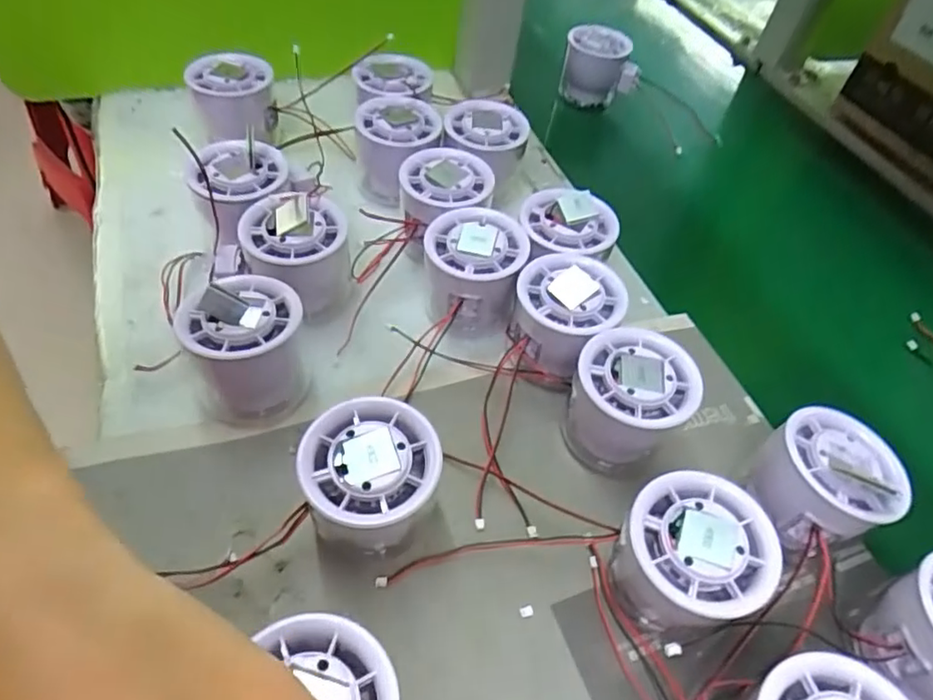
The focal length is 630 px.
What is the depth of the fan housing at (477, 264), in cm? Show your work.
Edges: (476, 207), (476, 336)
Actual span ≈ 7.5 cm
Apparent span = 336 − 207 = 129 px
Distance from the camera = focal length × actual span / apparent span = 630 × 7.5 / 129 = 36.6 cm
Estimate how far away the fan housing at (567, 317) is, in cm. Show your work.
Edges: (609, 267), (526, 362)
Actual span ≈ 6.9 cm
Apparent span = √((609 − 526)² + (362 − 267)²) = 126 px
Distance from the camera = focal length × actual span / apparent span = 630 × 6.9 / 126 = 34.5 cm
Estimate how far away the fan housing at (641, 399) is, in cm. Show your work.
Edges: (620, 326), (620, 470)
Actual span ≈ 7.3 cm
Apparent span = 470 − 326 = 144 px
Distance from the camera = focal length × actual span / apparent span = 630 × 7.3 / 144 = 31.9 cm
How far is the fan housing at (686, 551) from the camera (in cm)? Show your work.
Edges: (611, 556), (782, 556)
Actual span ≈ 7.3 cm
Apparent span = 782 − 611 = 171 px
Distance from the camera = focal length × actual span / apparent span = 630 × 7.3 / 171 = 26.9 cm
